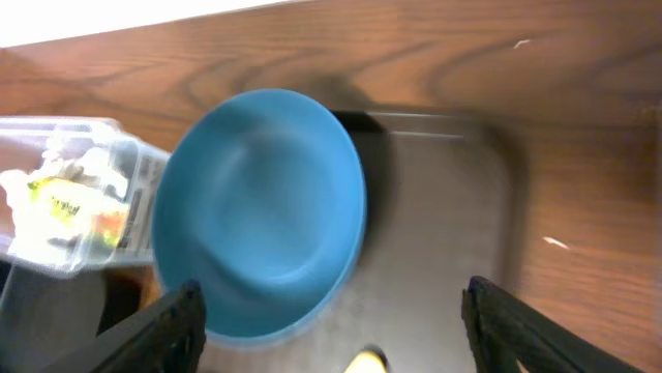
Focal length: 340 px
<question>What's the depth of the blue plate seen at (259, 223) in this frame?</question>
<answer>12.4 in</answer>
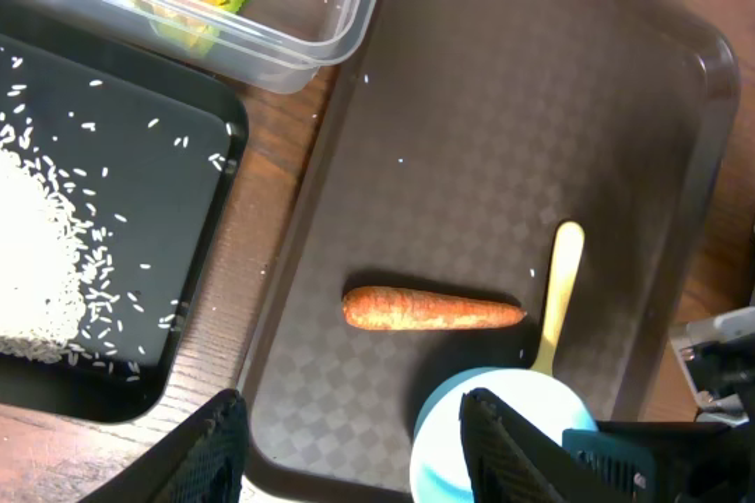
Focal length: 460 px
<question>What's the depth of the carrot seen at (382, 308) in this frame?</question>
<answer>11.1 in</answer>
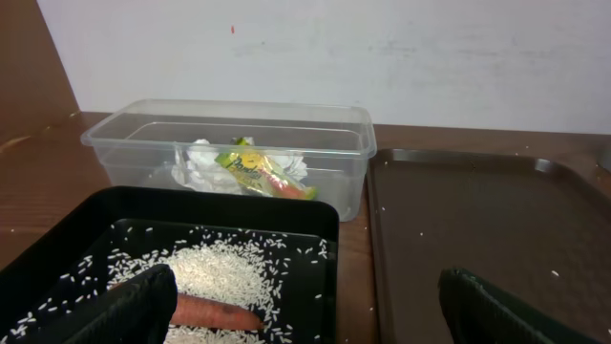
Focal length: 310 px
<question>What's the depth of the carrot seen at (200, 311) in this frame?</question>
<answer>9.7 in</answer>
